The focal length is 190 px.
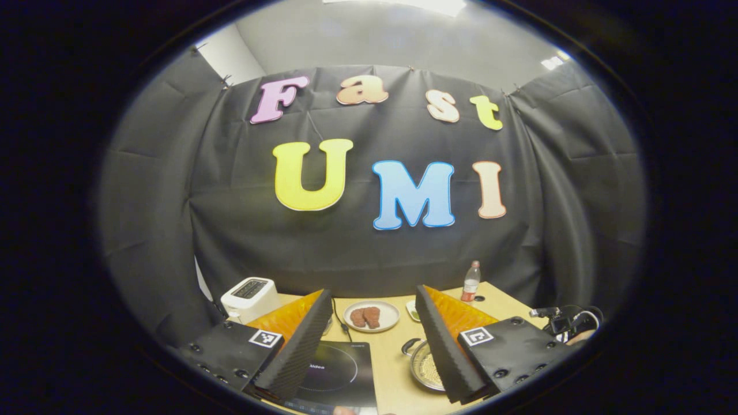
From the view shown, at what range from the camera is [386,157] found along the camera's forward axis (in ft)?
2.446

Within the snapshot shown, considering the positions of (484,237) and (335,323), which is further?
(484,237)

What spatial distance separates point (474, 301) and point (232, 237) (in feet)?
3.852

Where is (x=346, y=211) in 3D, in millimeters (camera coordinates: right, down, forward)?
(-94, 8, 736)

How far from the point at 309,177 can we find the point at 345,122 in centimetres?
32.4

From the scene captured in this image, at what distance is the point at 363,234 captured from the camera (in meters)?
0.748

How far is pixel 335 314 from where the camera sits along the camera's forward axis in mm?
626

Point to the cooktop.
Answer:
[340,372]

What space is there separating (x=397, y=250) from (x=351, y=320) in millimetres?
386

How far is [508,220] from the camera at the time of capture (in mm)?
792

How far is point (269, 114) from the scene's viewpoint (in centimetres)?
72.0

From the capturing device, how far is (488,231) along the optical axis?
0.786 m

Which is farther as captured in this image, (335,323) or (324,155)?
(324,155)

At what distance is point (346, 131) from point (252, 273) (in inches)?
34.63

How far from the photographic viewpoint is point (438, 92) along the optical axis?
746 millimetres

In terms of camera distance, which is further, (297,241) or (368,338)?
(297,241)

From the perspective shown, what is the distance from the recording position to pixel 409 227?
29.79 inches

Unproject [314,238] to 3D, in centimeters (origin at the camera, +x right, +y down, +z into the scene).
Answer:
(-22.9, 13.8, 73.3)
